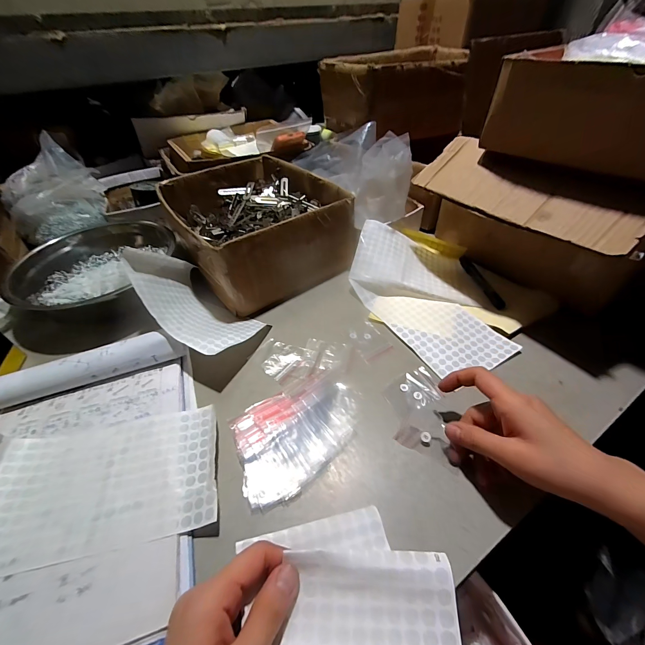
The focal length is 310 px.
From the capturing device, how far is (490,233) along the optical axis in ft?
1.73

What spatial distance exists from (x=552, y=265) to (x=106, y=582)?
63.9 centimetres

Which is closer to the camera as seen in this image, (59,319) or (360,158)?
(59,319)

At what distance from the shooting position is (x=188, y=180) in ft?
1.98

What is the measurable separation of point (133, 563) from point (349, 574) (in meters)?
0.18

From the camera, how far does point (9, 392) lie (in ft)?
1.18

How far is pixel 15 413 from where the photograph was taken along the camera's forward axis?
0.36 metres

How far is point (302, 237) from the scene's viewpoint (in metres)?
0.48

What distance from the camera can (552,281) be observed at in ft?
1.55

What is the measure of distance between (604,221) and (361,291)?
30.5cm

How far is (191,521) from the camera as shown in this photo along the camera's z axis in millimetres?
280

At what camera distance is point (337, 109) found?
691 millimetres

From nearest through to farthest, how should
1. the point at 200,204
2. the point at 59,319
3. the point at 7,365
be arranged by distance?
the point at 7,365, the point at 59,319, the point at 200,204

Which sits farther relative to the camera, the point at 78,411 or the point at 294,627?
the point at 78,411

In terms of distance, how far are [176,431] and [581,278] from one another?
1.854 ft

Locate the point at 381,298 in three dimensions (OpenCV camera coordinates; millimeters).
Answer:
(97, -40, 502)

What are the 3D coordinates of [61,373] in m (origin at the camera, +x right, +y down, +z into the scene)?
(-0.314, 0.061, 0.371)

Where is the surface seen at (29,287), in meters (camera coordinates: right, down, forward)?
(-0.465, -0.056, 0.489)

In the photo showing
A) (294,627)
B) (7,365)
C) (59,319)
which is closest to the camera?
(294,627)

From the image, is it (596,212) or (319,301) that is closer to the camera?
(596,212)

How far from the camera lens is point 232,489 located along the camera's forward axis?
1.009ft

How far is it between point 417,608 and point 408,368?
0.24m

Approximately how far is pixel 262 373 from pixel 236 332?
7.0 centimetres
